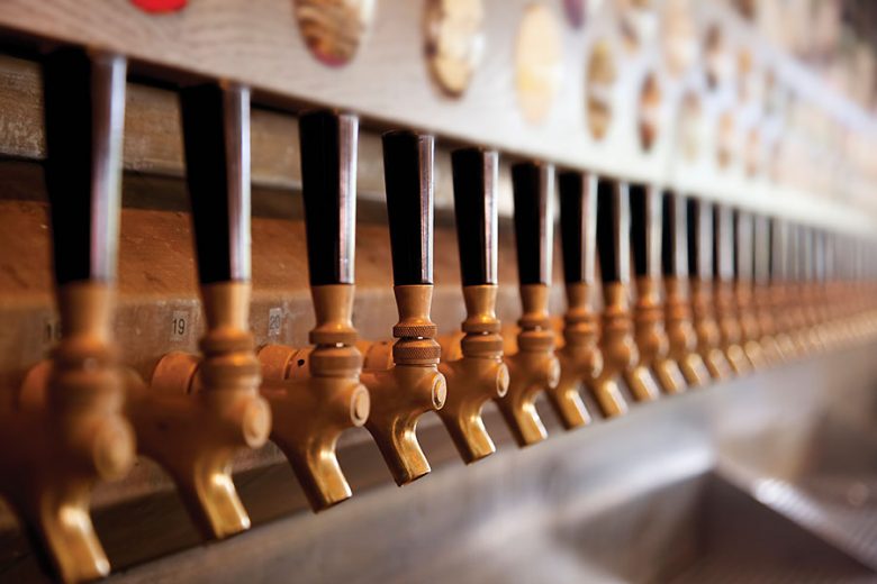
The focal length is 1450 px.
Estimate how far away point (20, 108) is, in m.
0.76
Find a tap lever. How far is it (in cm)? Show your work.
Position in the image: (218, 178)
Endpoints: (211, 83), (225, 281)
Size in pixels = √((225 − 211)² + (281 − 83)²) = 198 px
Actual size ≈ 8.9 cm
Distance = focal length × actual size / size in pixels = 1450 × 8.9 / 198 = 65.2 cm
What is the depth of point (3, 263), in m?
0.70
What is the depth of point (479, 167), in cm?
80.5
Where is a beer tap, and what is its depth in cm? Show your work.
Position in the image: (228, 359)
Endpoints: (205, 535), (222, 87)
Size in pixels = √((222 − 205)² + (535 − 87)²) = 448 px
Actual size ≈ 20.1 cm
Distance = focal length × actual size / size in pixels = 1450 × 20.1 / 448 = 65.1 cm
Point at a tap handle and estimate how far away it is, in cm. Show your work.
Position in the image: (84, 161)
Endpoints: (82, 51), (84, 280)
Size in pixels = √((84 − 82)² + (280 − 51)²) = 229 px
Actual size ≈ 9.4 cm
Distance = focal length × actual size / size in pixels = 1450 × 9.4 / 229 = 59.5 cm
